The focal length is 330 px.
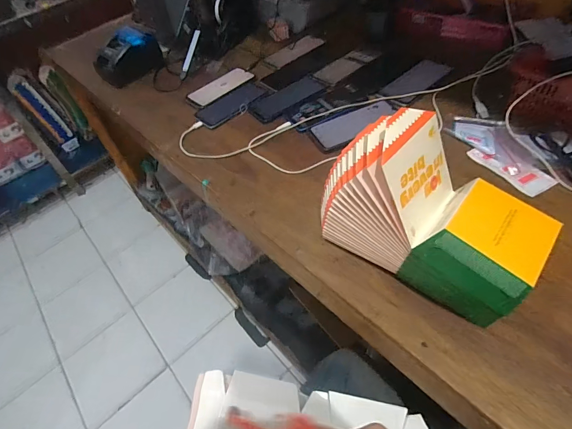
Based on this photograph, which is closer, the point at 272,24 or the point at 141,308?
the point at 272,24

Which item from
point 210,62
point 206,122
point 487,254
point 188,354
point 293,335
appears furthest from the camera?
point 188,354

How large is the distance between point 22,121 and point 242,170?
166.0 centimetres

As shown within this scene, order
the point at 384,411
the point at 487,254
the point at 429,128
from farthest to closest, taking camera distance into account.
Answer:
the point at 384,411 > the point at 429,128 > the point at 487,254

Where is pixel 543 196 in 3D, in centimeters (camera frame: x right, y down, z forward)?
(36.7, -2.7, 49.7)

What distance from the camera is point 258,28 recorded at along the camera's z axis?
2.959 feet

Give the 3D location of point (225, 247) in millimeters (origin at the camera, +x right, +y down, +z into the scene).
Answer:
(-223, 121, 1201)

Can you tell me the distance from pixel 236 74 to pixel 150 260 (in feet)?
3.230

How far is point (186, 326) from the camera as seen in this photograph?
144.1 cm

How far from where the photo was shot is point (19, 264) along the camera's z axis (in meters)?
1.505

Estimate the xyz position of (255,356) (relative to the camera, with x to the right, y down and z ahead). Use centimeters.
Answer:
(-11.0, 49.8, 117.9)

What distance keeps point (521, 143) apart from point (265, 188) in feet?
1.362

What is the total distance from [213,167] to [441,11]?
0.675 m

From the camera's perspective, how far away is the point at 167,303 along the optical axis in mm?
1401

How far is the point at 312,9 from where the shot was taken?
89.8 centimetres

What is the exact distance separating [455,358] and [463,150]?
34.4cm

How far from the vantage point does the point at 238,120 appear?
2.270 ft

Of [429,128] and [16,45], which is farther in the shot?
[16,45]

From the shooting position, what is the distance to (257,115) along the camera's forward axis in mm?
693

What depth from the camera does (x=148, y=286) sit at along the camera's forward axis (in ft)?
4.553

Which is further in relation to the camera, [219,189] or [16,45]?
[16,45]

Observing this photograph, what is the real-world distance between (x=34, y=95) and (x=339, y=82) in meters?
1.636

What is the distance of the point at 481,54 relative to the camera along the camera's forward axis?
791 millimetres
